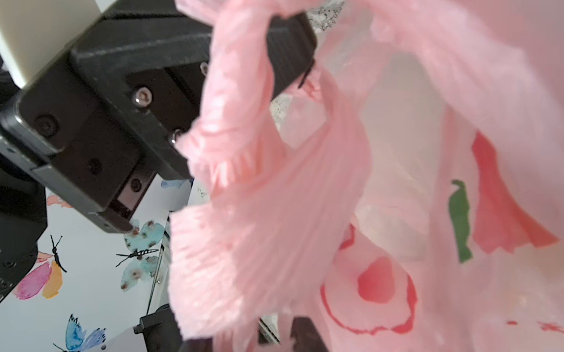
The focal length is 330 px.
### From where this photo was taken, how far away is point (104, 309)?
65 cm

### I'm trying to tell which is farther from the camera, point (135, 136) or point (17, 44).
point (135, 136)

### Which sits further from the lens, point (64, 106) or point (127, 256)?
point (127, 256)

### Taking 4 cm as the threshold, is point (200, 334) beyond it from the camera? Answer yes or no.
yes

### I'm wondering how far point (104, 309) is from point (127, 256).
11 cm

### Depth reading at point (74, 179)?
10 cm

